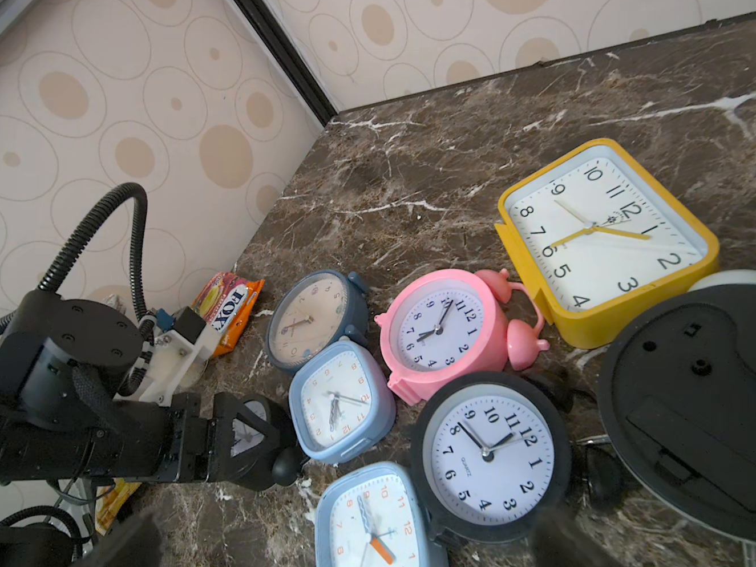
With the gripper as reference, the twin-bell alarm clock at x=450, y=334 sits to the right.
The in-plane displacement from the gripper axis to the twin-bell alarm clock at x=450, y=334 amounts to 8.8 cm right and 7.3 cm down.
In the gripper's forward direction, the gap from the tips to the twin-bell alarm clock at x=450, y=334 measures 22.3 cm.
